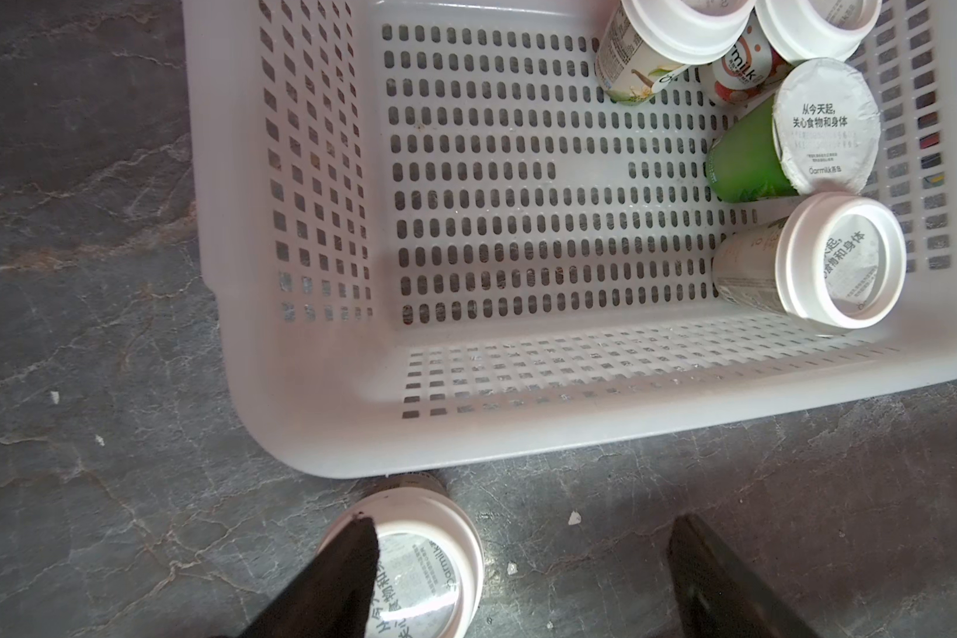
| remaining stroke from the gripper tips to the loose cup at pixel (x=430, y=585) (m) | 0.040 |
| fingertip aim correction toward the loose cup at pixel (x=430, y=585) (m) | left 0.041, down 0.087 |
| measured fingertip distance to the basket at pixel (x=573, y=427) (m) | 0.057 |
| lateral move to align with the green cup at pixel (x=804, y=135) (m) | right 0.154 |
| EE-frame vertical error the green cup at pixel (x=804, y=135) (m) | up 0.072 |
